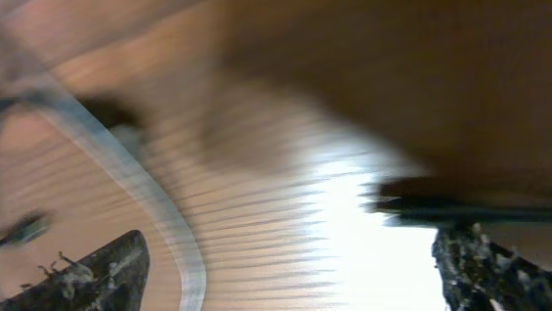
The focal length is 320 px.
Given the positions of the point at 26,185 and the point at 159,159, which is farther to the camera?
the point at 26,185

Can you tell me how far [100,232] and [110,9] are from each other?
0.11 metres

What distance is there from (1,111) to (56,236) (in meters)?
0.07

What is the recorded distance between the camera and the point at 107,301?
8.5 centimetres

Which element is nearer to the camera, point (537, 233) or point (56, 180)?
point (537, 233)

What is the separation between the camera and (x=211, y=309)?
0.495ft

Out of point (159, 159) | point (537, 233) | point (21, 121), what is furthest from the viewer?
point (21, 121)

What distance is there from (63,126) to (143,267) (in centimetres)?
8.2

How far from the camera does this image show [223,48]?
98 millimetres

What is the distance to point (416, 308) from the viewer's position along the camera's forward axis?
0.11 meters

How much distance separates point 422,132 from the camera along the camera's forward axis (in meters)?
0.08

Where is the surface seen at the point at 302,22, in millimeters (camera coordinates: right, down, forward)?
(7, -36, 86)

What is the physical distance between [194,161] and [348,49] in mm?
69

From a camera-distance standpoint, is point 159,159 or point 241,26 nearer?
point 241,26

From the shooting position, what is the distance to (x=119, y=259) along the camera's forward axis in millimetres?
88

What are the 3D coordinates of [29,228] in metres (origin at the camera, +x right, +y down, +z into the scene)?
(-0.144, 0.043, 0.190)

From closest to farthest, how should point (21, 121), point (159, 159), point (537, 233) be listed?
point (537, 233), point (159, 159), point (21, 121)

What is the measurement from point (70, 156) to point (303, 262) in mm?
116

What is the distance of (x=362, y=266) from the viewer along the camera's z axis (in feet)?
0.36

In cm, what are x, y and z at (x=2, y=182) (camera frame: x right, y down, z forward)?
(-15.4, 1.5, 18.2)

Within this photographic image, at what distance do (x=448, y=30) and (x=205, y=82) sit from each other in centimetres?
7.2

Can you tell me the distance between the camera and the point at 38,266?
0.20 m

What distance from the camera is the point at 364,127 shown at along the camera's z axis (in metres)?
0.09
